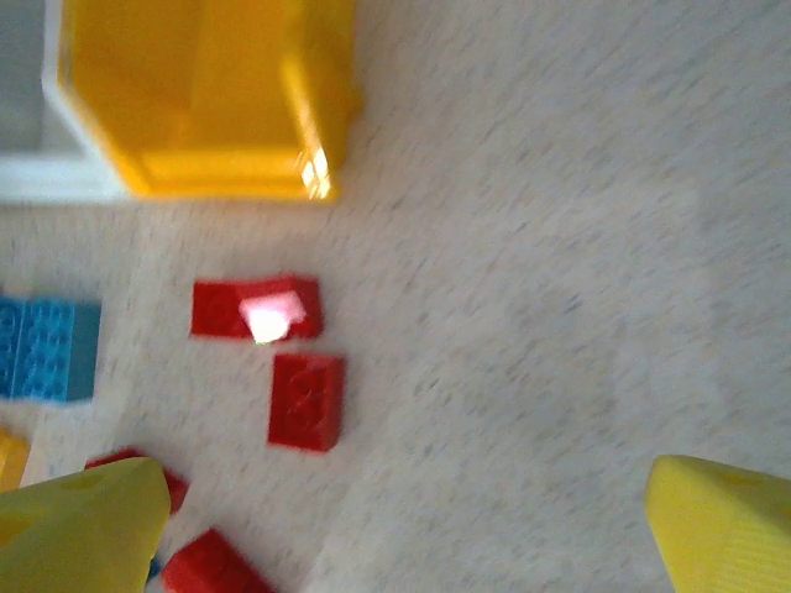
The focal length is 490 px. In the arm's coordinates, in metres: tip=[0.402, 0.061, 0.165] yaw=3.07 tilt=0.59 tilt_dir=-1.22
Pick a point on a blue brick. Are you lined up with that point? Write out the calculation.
Blue brick: at (56, 358)
Where the gripper would land: (484, 393)
Gap right in the picture ~ -0.251 m
Gap up in the picture ~ 0.016 m
Picture right, in the arm's axes = (cos(yaw), sin(yaw)) = (cos(3.07), sin(3.07)) = (-0.997, 0.072)
Picture up, in the arm's axes = (-sin(yaw), cos(yaw)) = (-0.072, -0.997)
Move = gap right * picture right + gap up * picture up = -0.251 * (-0.997, 0.072) + 0.016 * (-0.072, -0.997) = (0.249, -0.034) m
New position = tip + move = (0.402, 0.061) + (0.249, -0.034) = (0.651, 0.027) m
Distance to move = sqrt(0.249**2 + (-0.034)**2) = 0.251 m
Lined up (within 0.02 m)? 0.251 >= 0.02, so no
